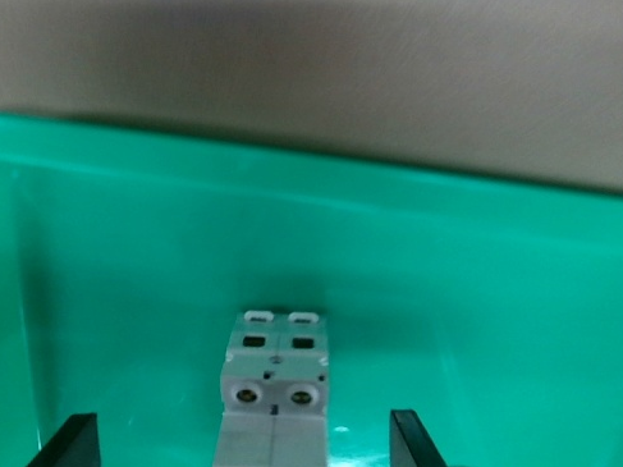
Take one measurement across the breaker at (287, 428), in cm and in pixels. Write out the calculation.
True size ≈ 3.4 cm
Endpoints: (220, 427), (326, 429)
Size in the image = √((326 - 220)² + (429 - 427)²) = 106 px
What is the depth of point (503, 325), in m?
0.193
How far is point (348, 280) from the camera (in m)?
0.190
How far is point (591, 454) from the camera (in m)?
0.218
